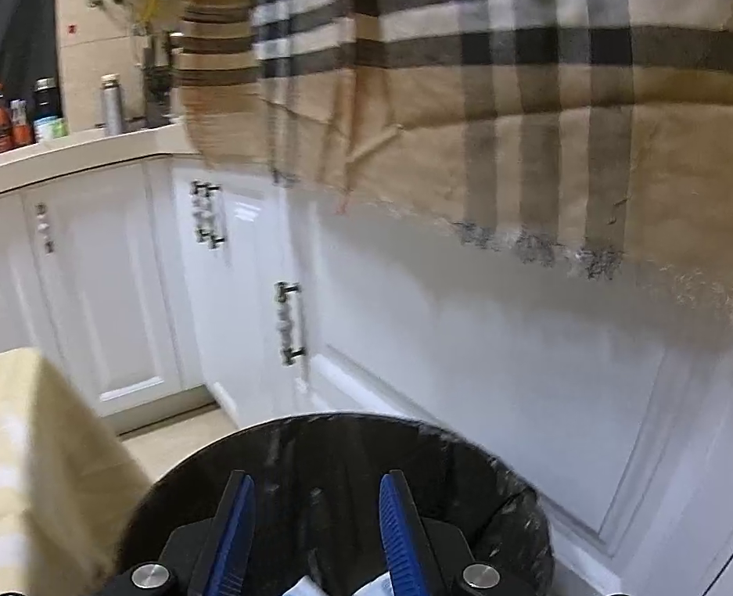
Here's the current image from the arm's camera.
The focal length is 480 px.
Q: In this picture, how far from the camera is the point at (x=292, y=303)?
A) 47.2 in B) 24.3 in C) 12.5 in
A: B
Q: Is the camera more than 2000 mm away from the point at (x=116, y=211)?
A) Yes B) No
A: B
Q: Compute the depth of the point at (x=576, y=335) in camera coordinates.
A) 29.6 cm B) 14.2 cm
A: A
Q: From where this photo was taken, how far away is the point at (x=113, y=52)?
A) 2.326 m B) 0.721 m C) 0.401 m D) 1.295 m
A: D
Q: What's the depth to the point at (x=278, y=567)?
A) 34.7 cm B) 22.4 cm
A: A
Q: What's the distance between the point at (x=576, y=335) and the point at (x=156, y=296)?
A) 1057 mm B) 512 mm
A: A
